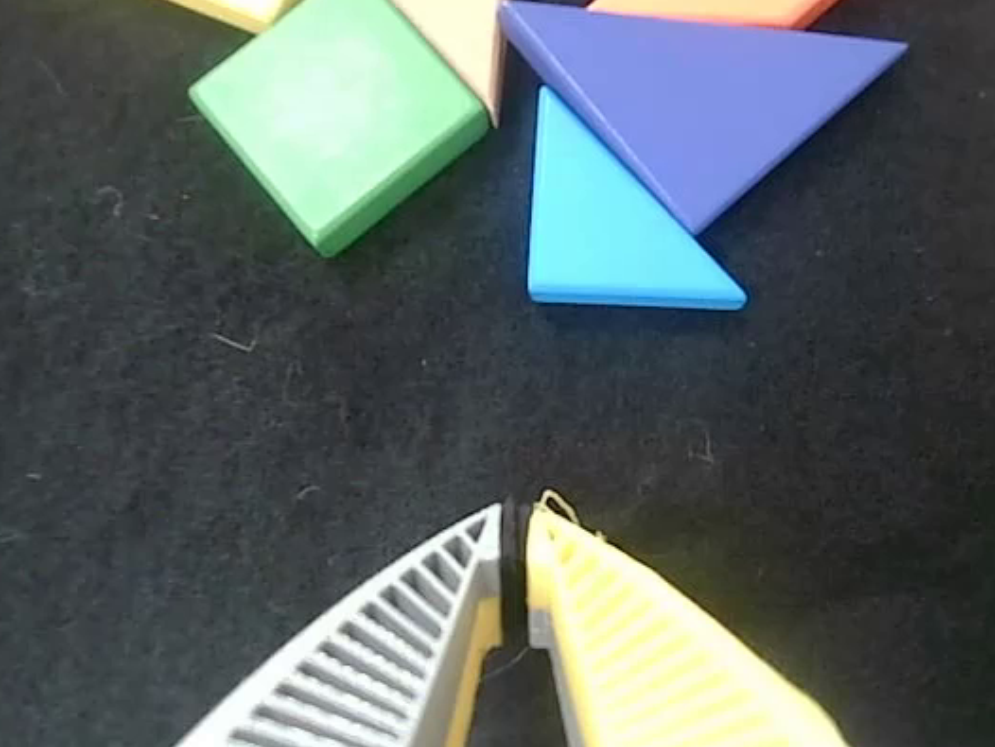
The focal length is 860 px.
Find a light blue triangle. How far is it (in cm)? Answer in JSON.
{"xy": [615, 231], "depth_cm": 14.0}
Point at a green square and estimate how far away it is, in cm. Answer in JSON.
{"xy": [341, 103], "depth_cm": 14.5}
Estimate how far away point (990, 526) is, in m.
0.136
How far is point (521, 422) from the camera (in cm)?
13.9
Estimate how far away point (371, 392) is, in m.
0.140
